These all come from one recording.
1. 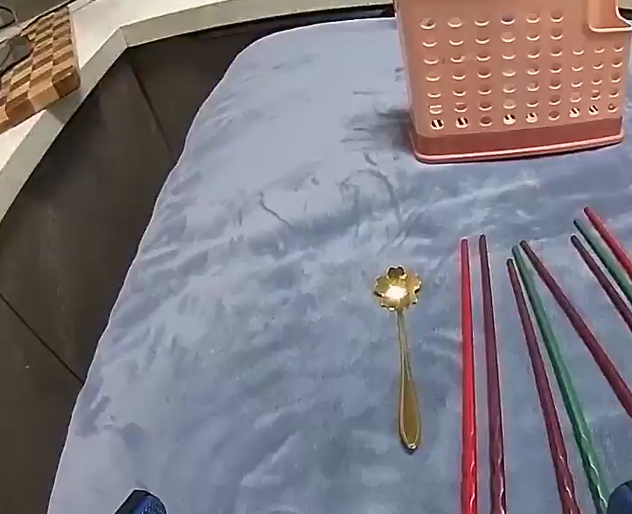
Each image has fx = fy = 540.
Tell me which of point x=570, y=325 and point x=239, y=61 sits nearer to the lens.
Point x=570, y=325.
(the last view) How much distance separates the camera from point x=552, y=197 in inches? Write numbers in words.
Fifteen inches.
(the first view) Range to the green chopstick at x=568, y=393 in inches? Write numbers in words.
Eleven inches.
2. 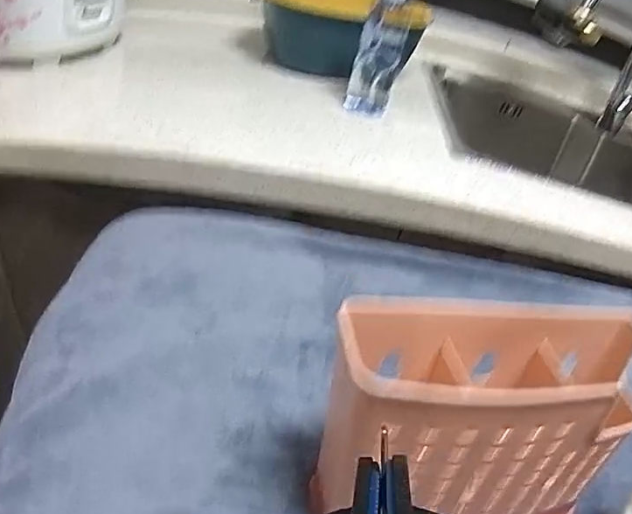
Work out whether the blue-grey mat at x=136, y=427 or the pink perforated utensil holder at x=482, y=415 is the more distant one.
The blue-grey mat.
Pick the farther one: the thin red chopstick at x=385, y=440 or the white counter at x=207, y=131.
The white counter.
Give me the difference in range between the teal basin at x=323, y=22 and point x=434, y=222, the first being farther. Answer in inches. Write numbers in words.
Five inches.
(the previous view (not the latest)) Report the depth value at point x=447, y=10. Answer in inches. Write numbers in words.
Fourteen inches.
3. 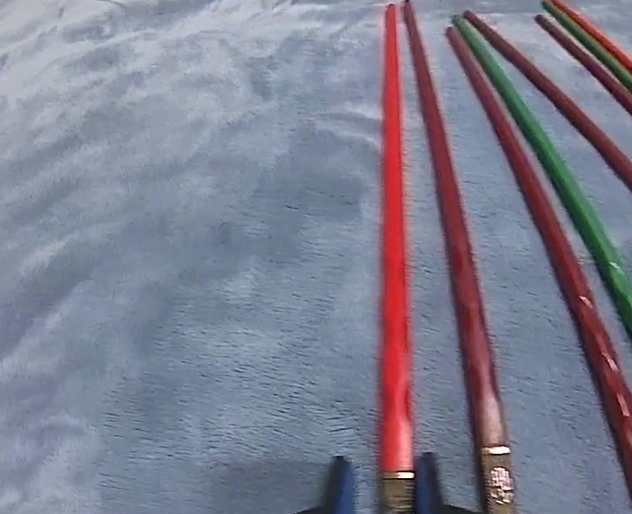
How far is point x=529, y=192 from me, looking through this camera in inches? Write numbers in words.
Six inches.
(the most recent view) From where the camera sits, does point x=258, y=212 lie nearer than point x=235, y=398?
No.
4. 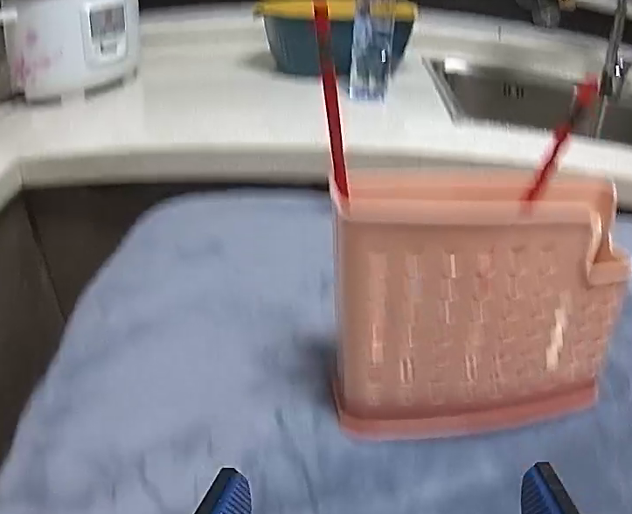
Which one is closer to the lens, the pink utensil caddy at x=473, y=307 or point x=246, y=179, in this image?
The pink utensil caddy at x=473, y=307.
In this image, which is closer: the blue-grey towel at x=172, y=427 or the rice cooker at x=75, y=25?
The blue-grey towel.
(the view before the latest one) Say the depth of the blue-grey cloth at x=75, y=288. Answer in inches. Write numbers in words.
Six inches.
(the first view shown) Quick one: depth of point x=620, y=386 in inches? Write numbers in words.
Ten inches.
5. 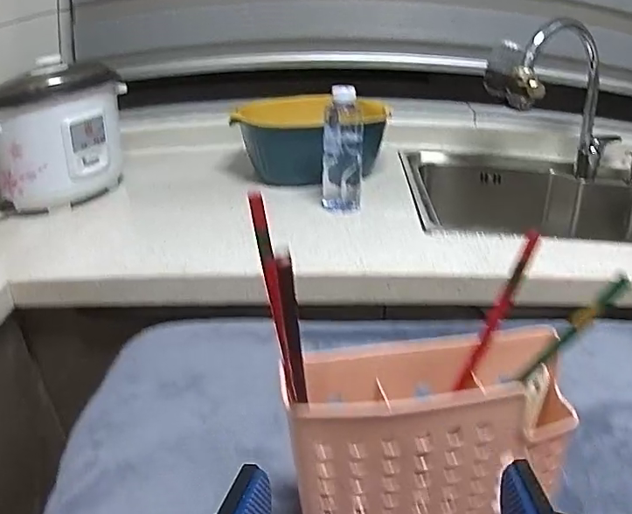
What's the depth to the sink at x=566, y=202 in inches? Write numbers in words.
Forty-two inches.
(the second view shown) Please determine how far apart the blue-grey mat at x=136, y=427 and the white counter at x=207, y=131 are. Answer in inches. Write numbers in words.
Fourteen inches.
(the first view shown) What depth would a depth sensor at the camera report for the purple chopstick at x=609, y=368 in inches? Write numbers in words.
Eleven inches.
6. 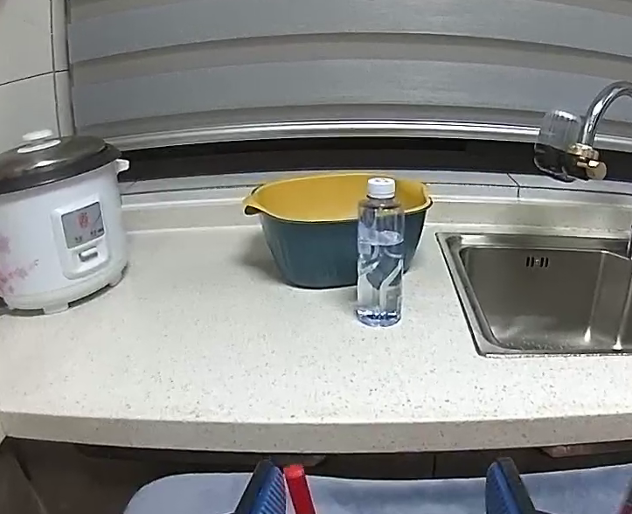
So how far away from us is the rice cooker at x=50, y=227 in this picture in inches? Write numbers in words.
Twenty-seven inches.
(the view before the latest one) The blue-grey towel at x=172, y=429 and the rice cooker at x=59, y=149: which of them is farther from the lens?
The rice cooker.
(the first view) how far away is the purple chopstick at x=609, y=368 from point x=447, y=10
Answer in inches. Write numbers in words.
Ten inches.
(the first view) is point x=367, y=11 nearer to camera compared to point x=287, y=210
No.
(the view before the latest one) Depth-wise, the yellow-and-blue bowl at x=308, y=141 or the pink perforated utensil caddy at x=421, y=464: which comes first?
The pink perforated utensil caddy.
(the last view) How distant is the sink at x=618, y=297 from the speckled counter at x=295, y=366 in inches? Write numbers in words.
Twenty-seven inches.
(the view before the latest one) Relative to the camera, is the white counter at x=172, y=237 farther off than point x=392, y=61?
No.
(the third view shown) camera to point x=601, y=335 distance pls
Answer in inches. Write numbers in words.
Five inches.
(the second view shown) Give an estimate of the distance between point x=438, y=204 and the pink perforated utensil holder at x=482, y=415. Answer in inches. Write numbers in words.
Fourteen inches.
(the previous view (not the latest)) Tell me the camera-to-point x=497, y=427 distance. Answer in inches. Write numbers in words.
Eleven inches.
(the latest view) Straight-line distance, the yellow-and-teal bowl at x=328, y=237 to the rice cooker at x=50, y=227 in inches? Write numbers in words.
Fifteen inches.
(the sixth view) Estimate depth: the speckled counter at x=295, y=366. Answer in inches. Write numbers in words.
Twenty-three inches.
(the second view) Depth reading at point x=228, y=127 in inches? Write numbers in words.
Twenty-four inches.
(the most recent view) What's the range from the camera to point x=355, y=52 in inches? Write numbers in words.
Thirty-eight inches.
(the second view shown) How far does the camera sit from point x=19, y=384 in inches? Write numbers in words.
Fifteen inches.
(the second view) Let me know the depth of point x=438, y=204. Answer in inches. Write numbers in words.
Twenty-two inches.
